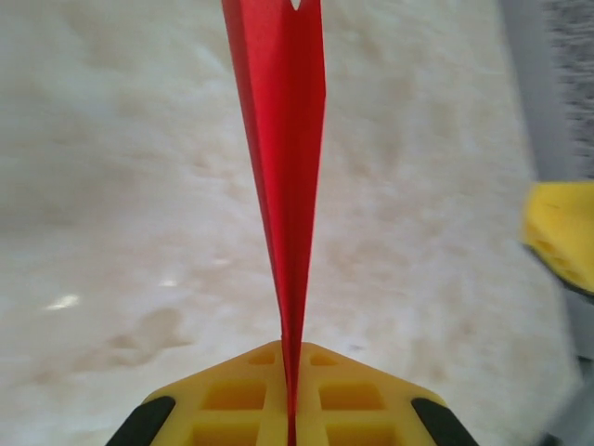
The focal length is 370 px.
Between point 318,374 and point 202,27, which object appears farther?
point 202,27

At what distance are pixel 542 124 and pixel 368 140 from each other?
40.7 cm

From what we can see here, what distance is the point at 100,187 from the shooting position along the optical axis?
19.9 cm

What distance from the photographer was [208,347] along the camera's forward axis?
8.84 inches

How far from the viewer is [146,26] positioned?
0.225m

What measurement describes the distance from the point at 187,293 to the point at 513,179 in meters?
0.487

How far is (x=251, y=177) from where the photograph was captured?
0.844 feet

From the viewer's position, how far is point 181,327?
0.216 meters

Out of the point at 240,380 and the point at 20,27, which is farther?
the point at 20,27

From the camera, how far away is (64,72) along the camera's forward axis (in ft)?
0.639

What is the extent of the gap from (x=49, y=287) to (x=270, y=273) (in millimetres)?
131

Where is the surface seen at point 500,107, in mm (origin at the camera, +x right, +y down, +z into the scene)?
(298, -169, 515)

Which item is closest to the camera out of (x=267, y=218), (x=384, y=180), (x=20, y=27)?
(x=267, y=218)

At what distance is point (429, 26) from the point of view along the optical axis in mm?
426

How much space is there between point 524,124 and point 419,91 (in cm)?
27.3

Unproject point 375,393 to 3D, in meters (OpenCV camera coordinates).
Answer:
(0.016, 0.031, 0.068)

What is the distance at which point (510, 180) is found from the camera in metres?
0.504

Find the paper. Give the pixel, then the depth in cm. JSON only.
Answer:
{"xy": [283, 139], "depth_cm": 6.6}
